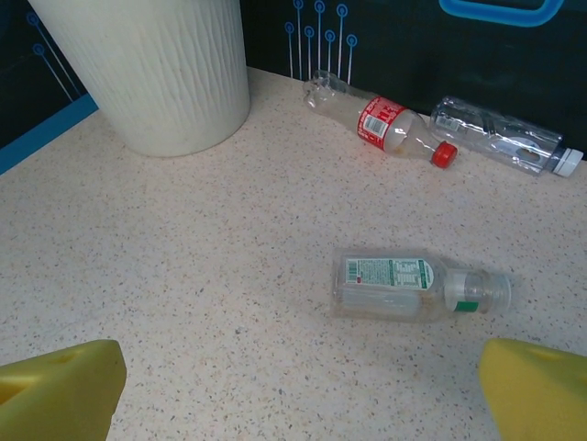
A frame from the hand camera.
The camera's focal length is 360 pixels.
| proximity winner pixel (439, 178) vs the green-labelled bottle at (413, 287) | the green-labelled bottle at (413, 287) |
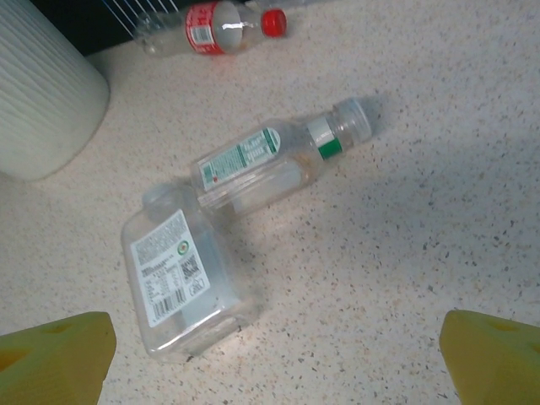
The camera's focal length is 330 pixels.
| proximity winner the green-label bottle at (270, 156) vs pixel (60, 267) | the green-label bottle at (270, 156) |
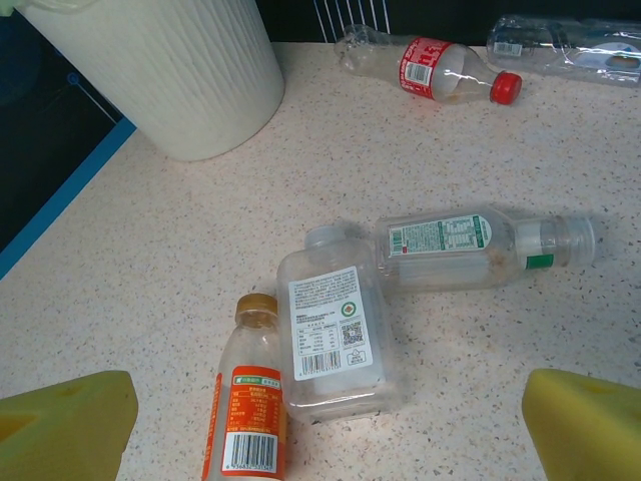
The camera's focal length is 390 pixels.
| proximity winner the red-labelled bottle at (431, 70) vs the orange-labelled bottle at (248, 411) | the orange-labelled bottle |
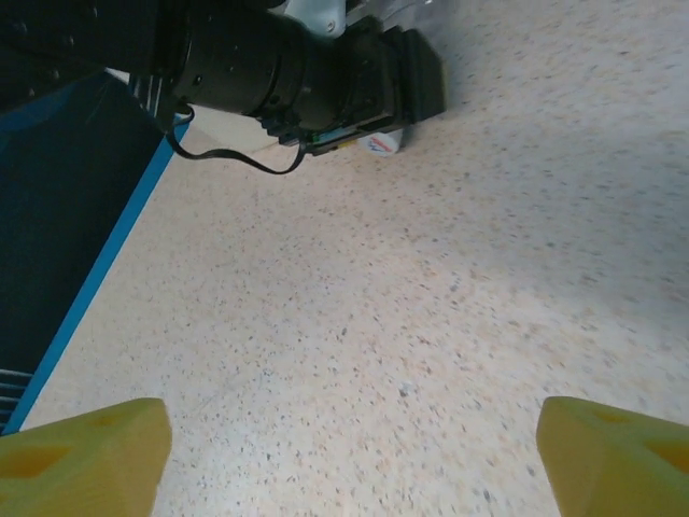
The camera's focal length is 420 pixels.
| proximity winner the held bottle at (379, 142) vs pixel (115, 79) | the held bottle at (379, 142) |
